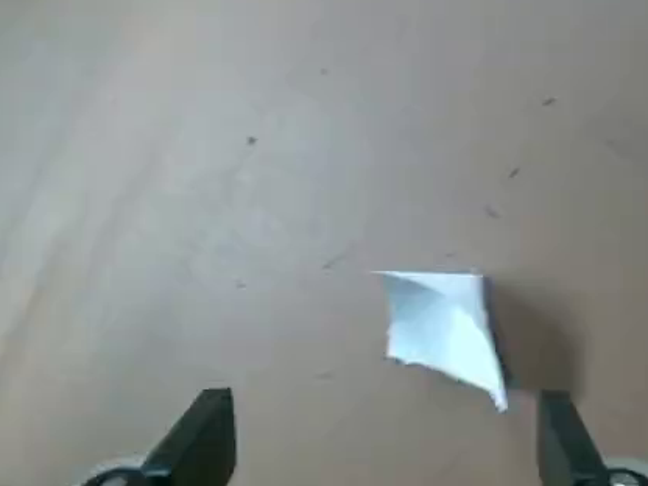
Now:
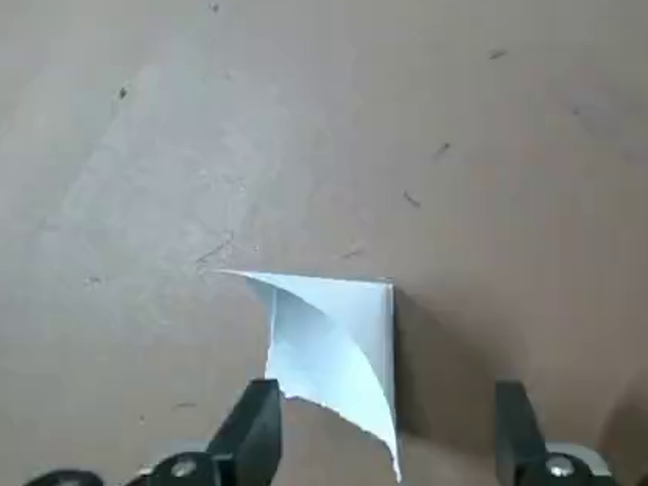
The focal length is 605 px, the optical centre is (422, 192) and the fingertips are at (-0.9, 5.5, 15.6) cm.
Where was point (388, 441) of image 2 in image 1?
[492, 388]
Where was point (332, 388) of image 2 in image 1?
[443, 354]
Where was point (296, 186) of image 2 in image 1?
[399, 205]
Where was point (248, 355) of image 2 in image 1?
[372, 334]
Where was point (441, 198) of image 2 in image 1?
[514, 210]
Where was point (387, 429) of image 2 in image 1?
[490, 379]
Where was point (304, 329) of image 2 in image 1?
[419, 311]
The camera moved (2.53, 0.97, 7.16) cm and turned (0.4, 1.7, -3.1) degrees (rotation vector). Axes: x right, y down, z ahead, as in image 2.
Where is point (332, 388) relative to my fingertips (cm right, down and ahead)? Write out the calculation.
Match in image 1: (443, 354)
Lens distortion: small
With the camera's turn undone = (443, 354) rotated by (-0.4, -1.7, 3.1) degrees = (416, 359)
Parallax in x = 416 - 332 = 84 px
Pixels from centre = 416 - 422 = -6 px
Depth = (focal length * move right - pixels from centre * move ahead) / parallax = (605 * 2.53 - (-6) * 7.16) / 84 = (1530.65 - (-42.96)) / 84 = 1573.61 / 84 = 18.7 cm
Right of the camera = (x - centre x) * depth / focal length = (332 - 422) * 18.7 / 605 = -2.8 cm
Down from the camera = (y - centre y) * depth / focal length = (388 - 192) * 18.7 / 605 = 6.1 cm
Offset = (right, down, depth) - fingertips = (-2.8, 6.1, 18.7) - (-0.9, 5.5, 15.6) = (-1.9, 0.6, 3.1) cm
Between the fingers? no
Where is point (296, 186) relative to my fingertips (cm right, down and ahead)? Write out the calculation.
Match in image 1: (399, 205)
Lens distortion: small
With the camera's turn undone = (399, 205) rotated by (-0.4, -1.7, 3.1) degrees = (380, 207)
Parallax in x = 380 - 296 = 84 px
Pixels from centre = 380 - 422 = -42 px
Depth = (focal length * move right - pixels from centre * move ahead) / parallax = (605 * 2.53 - (-42) * 7.16) / 84 = (1530.65 - (-300.72)) / 84 = 1831.37 / 84 = 21.8 cm
Right of the camera = (x - centre x) * depth / focal length = (296 - 422) * 21.8 / 605 = -4.5 cm
Down from the camera = (y - centre y) * depth / focal length = (186 - 192) * 21.8 / 605 = -0.2 cm
Offset = (right, down, depth) - fingertips = (-4.5, -0.2, 21.8) - (-0.9, 5.5, 15.6) = (-3.6, -5.7, 6.2) cm
Between the fingers? no
